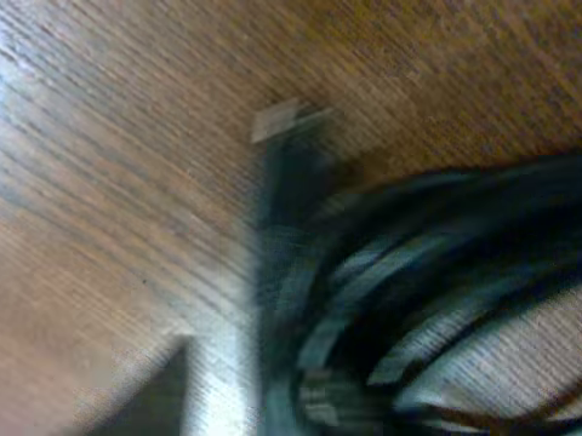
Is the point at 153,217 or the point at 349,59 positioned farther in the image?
the point at 153,217

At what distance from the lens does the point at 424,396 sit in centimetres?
11.5

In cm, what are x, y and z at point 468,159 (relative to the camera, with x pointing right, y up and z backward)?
(3.7, 1.2, -8.5)

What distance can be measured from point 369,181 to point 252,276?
0.04m

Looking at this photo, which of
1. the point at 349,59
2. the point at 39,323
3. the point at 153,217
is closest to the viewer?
the point at 349,59

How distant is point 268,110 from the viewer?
8.4 centimetres

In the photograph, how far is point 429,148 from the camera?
0.279 feet

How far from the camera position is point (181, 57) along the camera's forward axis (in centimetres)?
8.1

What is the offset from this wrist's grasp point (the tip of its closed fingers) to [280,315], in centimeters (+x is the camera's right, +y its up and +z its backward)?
(0.4, 0.8, -1.0)

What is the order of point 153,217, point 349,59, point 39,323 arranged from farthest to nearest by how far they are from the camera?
point 39,323 → point 153,217 → point 349,59

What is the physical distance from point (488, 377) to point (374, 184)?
0.216 ft

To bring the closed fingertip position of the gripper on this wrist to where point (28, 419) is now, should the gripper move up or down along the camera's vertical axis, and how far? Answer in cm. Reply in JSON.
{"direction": "down", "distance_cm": 4.7}

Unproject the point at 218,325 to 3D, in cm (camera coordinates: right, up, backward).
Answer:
(-2.1, -3.2, -11.5)

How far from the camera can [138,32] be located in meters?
0.08

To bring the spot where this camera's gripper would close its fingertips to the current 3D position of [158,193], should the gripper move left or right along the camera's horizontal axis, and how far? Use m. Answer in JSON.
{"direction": "left", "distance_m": 0.026}

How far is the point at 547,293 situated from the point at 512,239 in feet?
0.06

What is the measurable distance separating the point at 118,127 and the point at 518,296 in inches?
3.97

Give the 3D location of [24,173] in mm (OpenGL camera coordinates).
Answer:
(-69, 11, -98)

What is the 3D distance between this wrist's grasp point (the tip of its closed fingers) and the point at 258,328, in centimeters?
1.8

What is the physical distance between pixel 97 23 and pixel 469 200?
86 mm

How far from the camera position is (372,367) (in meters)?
0.11

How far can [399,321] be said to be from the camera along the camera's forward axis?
0.10m

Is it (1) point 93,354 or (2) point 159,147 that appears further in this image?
(1) point 93,354

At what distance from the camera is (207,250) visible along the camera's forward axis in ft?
0.34

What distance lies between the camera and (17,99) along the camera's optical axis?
0.289 ft

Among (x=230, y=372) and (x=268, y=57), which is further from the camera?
(x=230, y=372)

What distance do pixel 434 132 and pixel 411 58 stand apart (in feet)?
0.05
